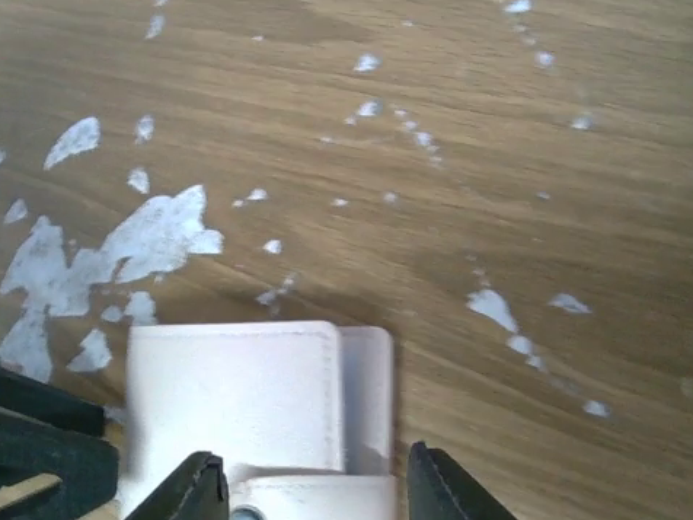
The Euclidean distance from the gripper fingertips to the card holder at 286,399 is 53 mm.
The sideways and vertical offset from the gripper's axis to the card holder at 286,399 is 8 mm left and 20 mm down.
